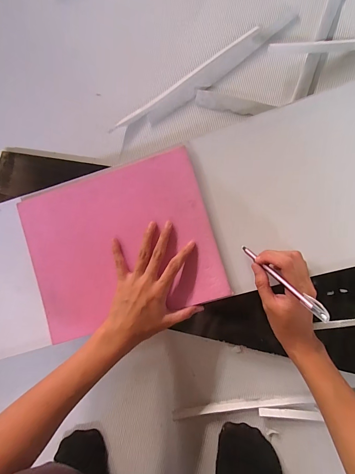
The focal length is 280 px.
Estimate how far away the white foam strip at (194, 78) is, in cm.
43.4
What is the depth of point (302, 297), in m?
0.315
